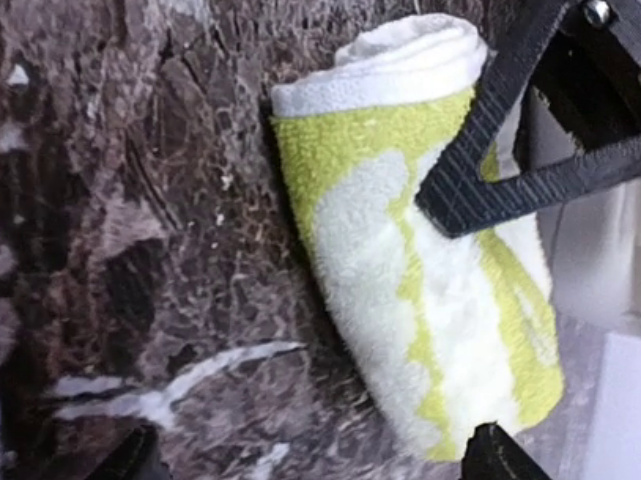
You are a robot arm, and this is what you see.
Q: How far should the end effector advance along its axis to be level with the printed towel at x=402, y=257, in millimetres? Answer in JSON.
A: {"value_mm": 44}
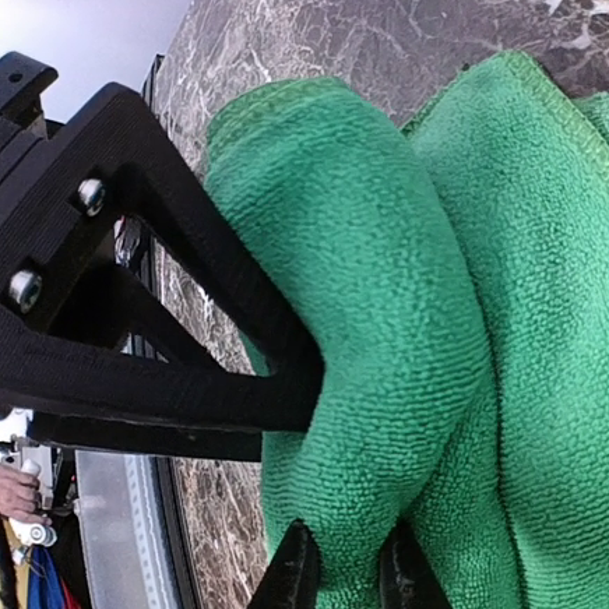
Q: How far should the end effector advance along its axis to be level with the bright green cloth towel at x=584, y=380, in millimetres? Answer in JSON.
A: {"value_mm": 6}
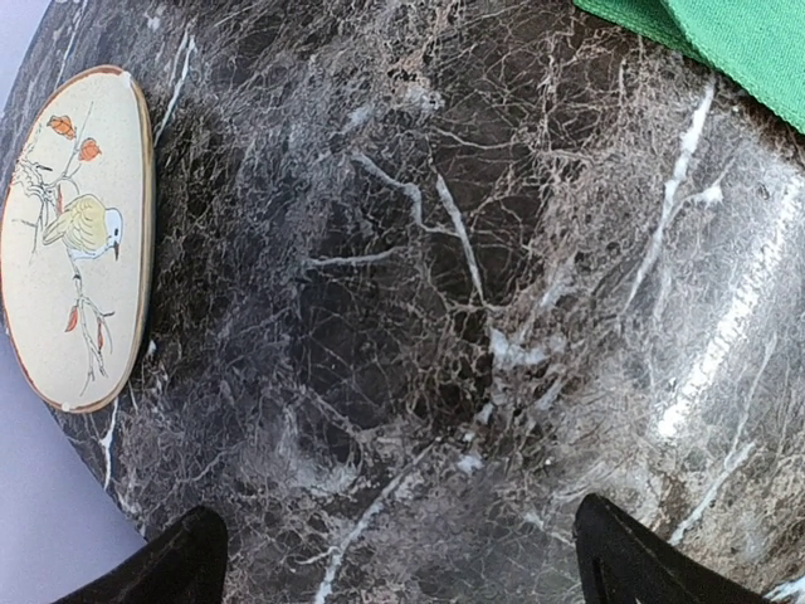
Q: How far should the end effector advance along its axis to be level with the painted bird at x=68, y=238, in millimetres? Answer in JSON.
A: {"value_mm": 140}
